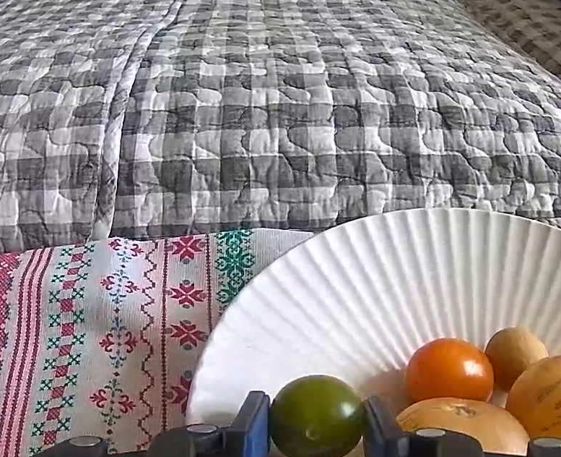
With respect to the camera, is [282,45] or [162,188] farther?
[282,45]

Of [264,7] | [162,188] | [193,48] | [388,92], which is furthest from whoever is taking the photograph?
[264,7]

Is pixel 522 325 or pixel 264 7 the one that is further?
pixel 264 7

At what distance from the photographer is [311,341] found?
7.66 inches

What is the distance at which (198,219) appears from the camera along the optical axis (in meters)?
0.275

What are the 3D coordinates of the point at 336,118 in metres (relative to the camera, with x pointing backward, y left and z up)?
(-0.290, -0.030, 0.060)

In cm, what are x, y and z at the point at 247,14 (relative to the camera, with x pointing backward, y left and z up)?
(-45.1, 3.1, 18.9)

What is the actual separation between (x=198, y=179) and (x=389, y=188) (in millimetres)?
99

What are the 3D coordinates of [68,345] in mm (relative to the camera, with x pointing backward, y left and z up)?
(-217, 92, -49)

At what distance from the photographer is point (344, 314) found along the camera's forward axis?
206mm

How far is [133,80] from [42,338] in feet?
0.507

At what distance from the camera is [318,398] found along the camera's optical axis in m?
0.138

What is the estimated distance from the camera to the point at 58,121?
27.3 cm

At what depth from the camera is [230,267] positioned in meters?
0.253

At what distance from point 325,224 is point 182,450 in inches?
7.62

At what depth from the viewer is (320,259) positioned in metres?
0.215

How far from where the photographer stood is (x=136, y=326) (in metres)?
0.222

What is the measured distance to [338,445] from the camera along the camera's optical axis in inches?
5.26

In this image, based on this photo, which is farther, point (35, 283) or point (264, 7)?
point (264, 7)

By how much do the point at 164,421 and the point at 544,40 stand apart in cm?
54.6

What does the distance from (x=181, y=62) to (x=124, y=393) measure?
21.3 centimetres

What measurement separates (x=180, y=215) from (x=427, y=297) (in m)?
0.131

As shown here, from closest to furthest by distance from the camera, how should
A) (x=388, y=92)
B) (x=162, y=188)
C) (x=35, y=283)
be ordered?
1. (x=35, y=283)
2. (x=162, y=188)
3. (x=388, y=92)
